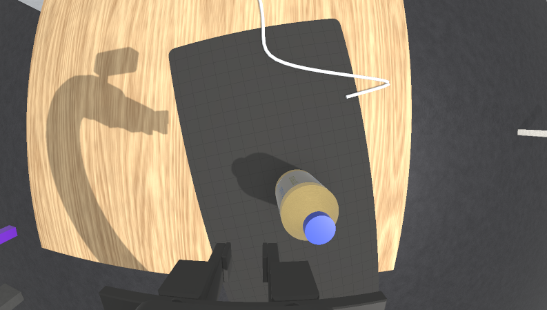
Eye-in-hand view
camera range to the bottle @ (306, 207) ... 25.2 cm
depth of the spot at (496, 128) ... 122.5 cm
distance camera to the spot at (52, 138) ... 36.0 cm
